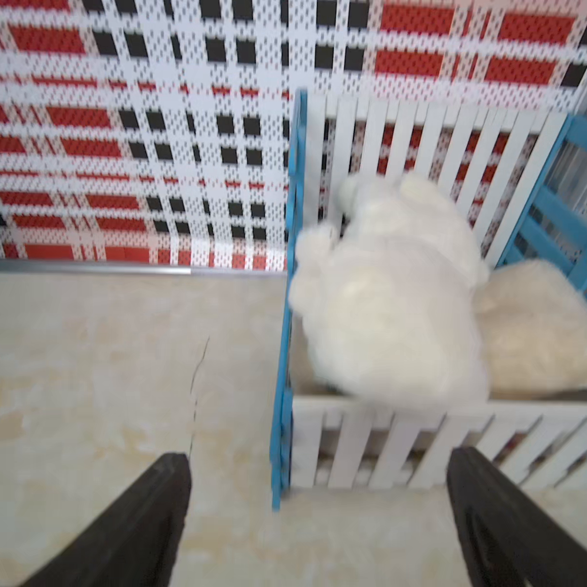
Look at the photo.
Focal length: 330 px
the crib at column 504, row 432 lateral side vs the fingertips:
Right
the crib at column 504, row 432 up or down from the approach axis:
Down
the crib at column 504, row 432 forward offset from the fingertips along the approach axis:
0.104 m
